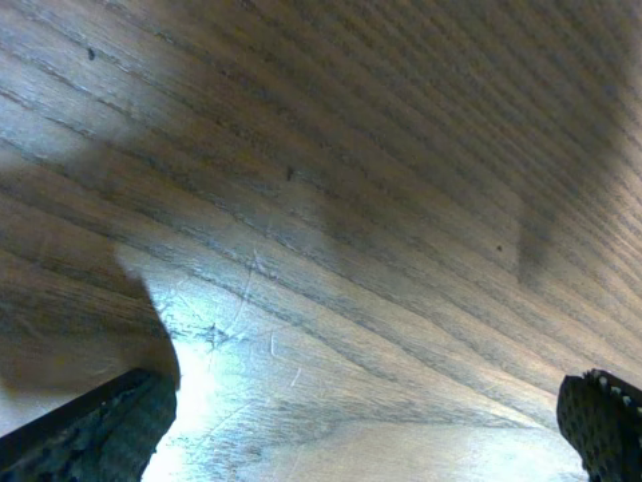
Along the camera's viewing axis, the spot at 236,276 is 0.097m out.
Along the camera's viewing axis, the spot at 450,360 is 0.122m out.
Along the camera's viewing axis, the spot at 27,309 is 0.090m out.
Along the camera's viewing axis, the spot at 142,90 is 0.080m out.
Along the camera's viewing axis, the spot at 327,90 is 0.087m out.
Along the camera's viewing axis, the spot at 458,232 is 0.107m out.
